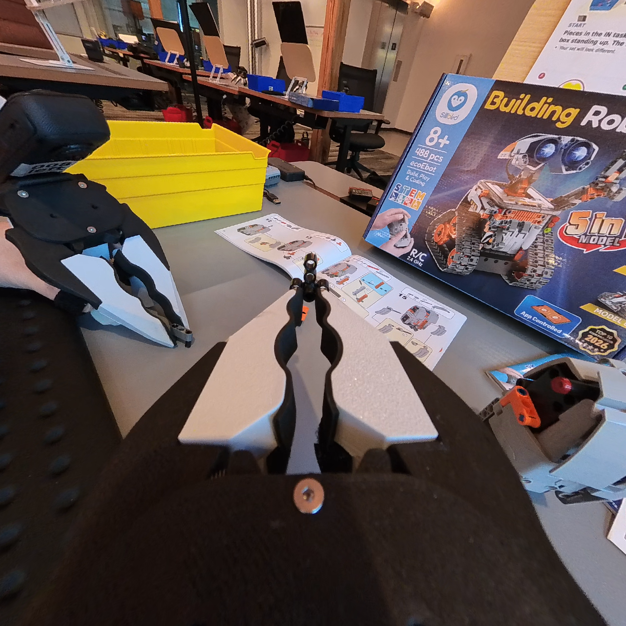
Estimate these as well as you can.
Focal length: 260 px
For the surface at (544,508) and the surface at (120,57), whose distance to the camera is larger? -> surface at (120,57)
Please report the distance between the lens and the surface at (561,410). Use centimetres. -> 13.6
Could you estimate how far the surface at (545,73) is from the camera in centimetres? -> 33.0
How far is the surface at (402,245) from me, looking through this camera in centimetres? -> 37.8
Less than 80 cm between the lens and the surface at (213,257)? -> Yes
